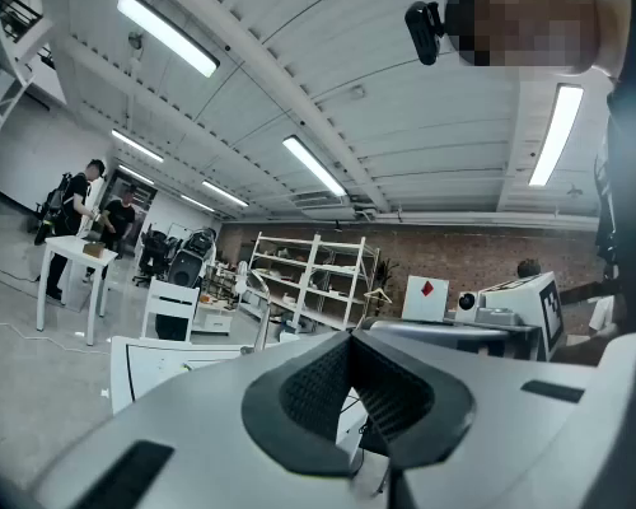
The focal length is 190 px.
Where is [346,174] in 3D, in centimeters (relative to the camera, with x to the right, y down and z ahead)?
(44.5, -128.6, 289.6)

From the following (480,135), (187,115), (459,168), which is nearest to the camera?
(480,135)

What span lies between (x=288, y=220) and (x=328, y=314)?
2.719m

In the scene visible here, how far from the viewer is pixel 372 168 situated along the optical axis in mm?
2554

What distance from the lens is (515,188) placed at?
1.694 meters

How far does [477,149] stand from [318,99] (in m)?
1.860

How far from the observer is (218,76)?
5.034 ft

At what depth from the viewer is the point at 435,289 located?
211.9 centimetres

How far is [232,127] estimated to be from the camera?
2.443m

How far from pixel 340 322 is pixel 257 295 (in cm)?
268.1

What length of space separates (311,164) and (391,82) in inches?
52.34

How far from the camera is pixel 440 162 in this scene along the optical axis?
192.6 centimetres

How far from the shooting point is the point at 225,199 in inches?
197.52

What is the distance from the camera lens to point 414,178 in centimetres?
238.1

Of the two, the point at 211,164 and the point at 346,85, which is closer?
the point at 346,85

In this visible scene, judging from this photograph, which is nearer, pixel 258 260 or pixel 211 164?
pixel 211 164

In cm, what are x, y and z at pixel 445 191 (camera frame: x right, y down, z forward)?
(194.0, -94.1, 242.1)

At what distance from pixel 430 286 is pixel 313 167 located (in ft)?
7.034

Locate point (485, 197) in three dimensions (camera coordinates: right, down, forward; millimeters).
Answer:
(2519, -814, 2164)

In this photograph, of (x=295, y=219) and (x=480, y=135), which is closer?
(x=480, y=135)

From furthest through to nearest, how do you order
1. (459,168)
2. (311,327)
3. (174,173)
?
(174,173)
(311,327)
(459,168)

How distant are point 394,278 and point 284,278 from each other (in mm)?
2295

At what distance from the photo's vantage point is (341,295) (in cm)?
303.7
